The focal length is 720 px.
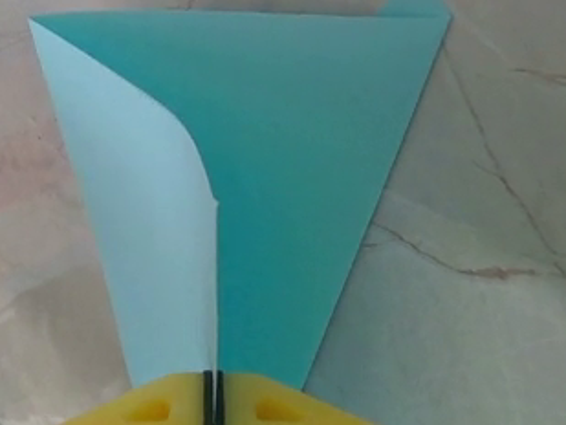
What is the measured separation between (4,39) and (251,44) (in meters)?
0.127

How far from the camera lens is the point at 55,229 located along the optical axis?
0.229 metres

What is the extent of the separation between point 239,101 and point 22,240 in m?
0.174

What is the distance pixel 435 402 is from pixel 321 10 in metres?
0.069

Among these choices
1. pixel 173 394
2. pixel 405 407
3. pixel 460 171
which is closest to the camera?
pixel 173 394

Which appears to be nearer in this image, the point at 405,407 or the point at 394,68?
the point at 394,68

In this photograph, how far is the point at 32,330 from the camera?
290 millimetres

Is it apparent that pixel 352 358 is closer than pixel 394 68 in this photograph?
No

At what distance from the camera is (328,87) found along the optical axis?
0.347 ft

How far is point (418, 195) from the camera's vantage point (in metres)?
0.113

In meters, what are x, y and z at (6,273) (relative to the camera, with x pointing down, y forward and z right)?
(0.025, 0.288, -0.113)

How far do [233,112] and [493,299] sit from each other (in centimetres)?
4.7

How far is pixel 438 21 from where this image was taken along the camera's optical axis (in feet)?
0.321

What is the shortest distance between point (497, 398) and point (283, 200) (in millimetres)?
45

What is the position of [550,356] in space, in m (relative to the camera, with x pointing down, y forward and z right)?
(0.020, 0.107, 0.037)

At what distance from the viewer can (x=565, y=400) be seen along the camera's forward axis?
10.9cm

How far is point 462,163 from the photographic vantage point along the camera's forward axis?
0.105 m

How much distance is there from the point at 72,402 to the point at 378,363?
18.3 centimetres

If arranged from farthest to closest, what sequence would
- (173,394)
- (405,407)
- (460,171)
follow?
(405,407)
(460,171)
(173,394)

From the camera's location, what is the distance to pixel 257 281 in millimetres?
126

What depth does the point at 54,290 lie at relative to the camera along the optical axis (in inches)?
9.88

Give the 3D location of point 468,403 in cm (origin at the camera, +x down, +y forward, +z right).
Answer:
(3.0, 12.3, 2.9)

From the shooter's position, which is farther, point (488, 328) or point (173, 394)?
point (488, 328)
